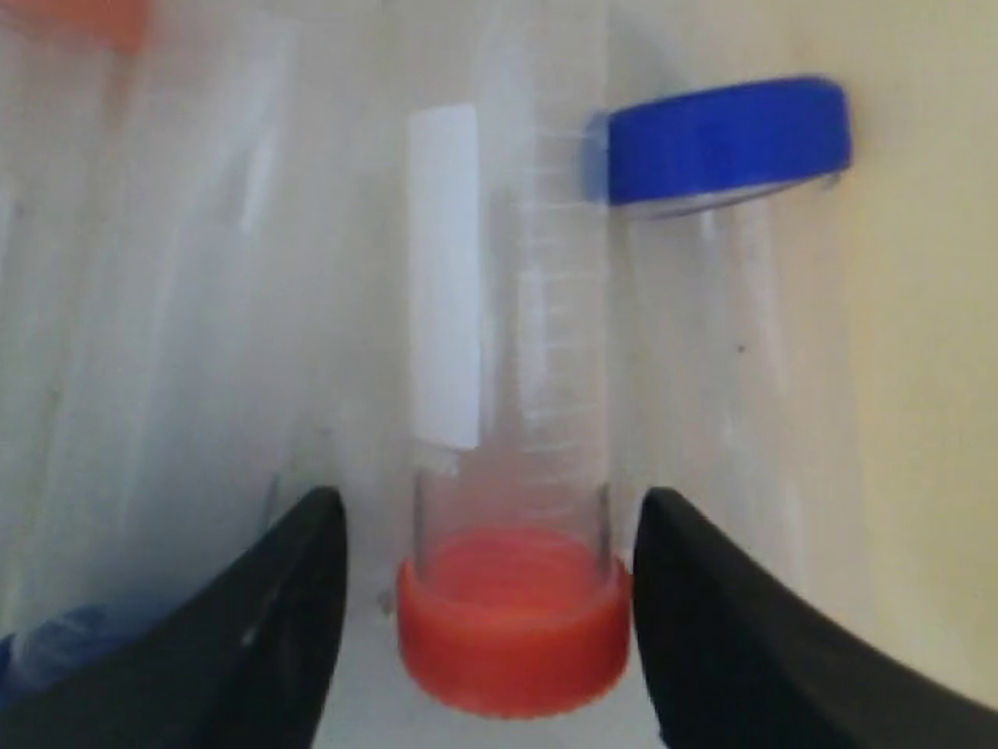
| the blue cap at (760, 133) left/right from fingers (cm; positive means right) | 3.8 |
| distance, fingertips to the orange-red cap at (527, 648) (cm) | 1.8 |
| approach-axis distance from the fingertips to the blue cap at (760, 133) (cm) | 1.3 |
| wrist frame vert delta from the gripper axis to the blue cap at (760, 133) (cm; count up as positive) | 6.1 |
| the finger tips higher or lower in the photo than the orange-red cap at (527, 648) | higher |
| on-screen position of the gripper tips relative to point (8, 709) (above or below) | above |
